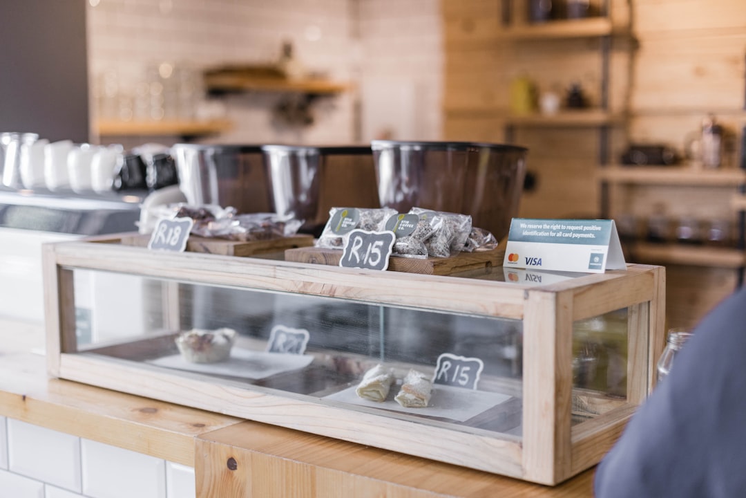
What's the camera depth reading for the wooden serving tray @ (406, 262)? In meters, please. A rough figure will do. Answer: 1.8 m
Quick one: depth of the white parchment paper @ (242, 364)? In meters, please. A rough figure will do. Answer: 2.1 m
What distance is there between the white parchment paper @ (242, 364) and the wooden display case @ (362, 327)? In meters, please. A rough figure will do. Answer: 0.3 m
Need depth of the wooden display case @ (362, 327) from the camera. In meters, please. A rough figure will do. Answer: 1.9 m
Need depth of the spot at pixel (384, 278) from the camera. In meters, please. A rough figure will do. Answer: 1.8 m
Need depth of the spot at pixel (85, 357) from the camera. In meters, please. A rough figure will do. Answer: 2.2 m
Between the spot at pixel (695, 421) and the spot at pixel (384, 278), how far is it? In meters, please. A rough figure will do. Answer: 0.5 m
